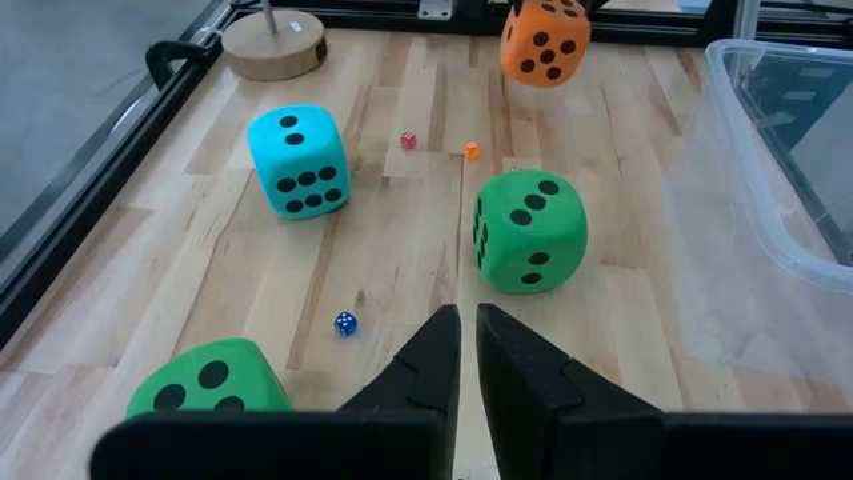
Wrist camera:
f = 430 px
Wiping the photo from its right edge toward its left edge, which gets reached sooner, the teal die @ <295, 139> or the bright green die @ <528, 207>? the bright green die
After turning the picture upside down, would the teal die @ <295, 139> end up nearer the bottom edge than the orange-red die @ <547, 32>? no
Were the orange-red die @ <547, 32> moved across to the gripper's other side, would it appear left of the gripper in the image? yes
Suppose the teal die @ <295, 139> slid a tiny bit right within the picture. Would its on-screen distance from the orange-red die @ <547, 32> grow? no
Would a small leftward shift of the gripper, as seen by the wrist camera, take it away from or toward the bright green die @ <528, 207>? away from
